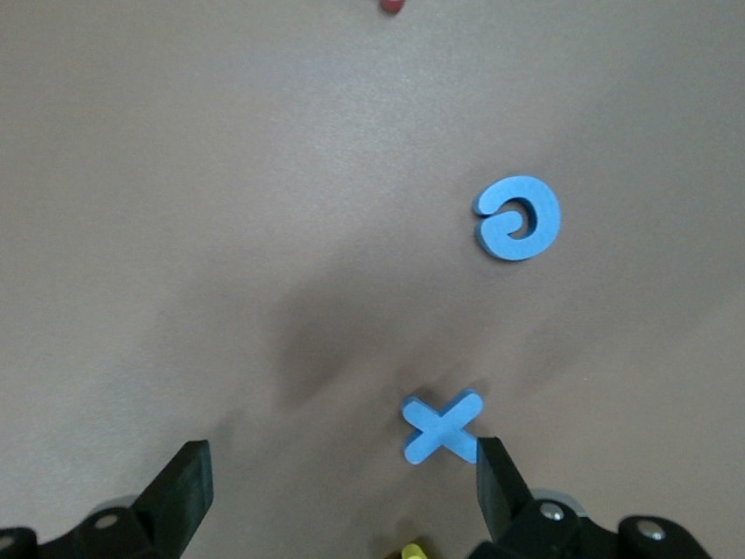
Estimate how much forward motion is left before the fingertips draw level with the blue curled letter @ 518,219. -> 1.5 cm.
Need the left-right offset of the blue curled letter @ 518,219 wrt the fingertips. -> Right: 6.5 cm.
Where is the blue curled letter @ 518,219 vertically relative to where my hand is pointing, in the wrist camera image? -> Up: 8.2 cm.
